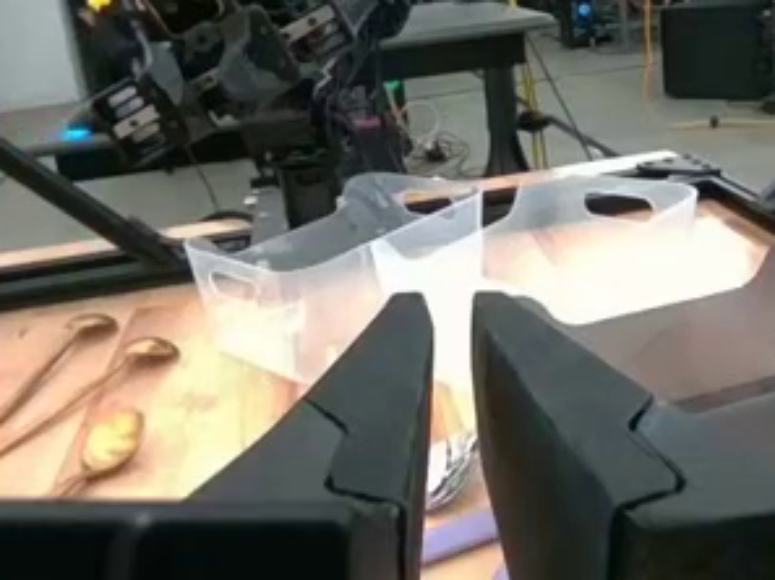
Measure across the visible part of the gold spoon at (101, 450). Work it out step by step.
Actual span ≈ 5.9 cm
Opposite edges: (58, 485), (142, 418)
Span in pixels = √((142 − 58)² + (485 − 418)²) = 107 px
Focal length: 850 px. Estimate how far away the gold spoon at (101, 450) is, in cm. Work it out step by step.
Depth = focal length × actual span ÷ span in pixels = 850 × 5.9 ÷ 107 = 46.9 cm
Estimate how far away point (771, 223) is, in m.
0.677
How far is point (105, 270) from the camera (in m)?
0.761
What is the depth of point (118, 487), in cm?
46.2
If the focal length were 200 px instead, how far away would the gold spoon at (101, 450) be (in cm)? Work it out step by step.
Depth = focal length × actual span ÷ span in pixels = 200 × 5.9 ÷ 107 = 11.0 cm
